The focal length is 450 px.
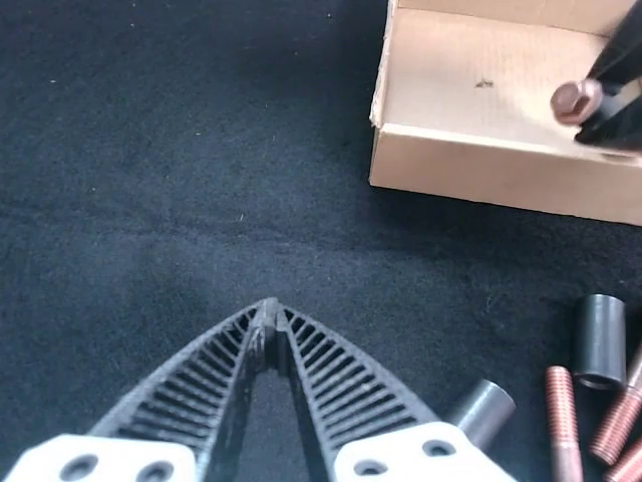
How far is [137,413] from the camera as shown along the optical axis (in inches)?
3.30

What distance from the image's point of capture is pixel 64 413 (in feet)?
0.575

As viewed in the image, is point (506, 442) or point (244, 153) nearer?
point (506, 442)

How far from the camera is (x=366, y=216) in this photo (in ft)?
0.733

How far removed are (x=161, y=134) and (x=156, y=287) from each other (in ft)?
0.302

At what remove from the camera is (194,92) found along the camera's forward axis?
26.4 centimetres

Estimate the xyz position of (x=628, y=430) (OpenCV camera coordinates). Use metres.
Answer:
(0.119, 0.073, 0.174)

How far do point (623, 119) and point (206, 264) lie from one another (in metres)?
0.190

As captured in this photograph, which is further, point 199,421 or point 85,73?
point 85,73

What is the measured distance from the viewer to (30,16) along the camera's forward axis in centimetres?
29.8

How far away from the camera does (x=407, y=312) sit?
198 mm

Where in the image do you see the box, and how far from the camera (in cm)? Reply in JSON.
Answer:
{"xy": [480, 171], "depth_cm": 20.6}

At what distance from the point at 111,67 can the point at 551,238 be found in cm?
26.3

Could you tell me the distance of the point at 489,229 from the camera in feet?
0.724

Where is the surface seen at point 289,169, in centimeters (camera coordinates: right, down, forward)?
(-1.6, -3.7, 23.7)

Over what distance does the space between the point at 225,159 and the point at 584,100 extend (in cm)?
17.1

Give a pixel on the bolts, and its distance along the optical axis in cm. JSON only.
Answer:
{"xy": [564, 427], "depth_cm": 17.1}

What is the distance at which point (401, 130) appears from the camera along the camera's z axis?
0.194 m
